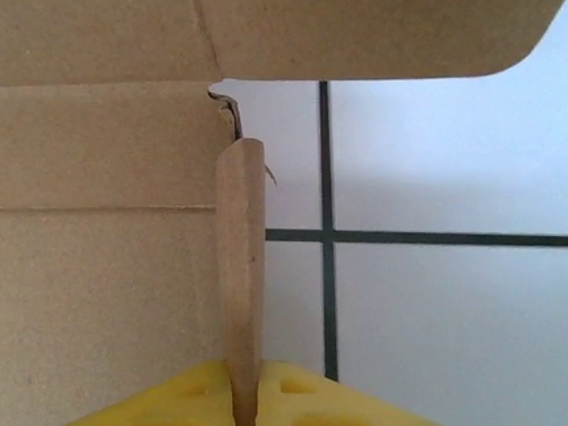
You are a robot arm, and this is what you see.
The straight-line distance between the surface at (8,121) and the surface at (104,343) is 7 centimeters.
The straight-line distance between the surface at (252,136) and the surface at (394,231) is 5 centimeters.
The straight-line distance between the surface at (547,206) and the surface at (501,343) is 5 centimeters.
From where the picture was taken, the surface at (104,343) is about 14 centimeters away.
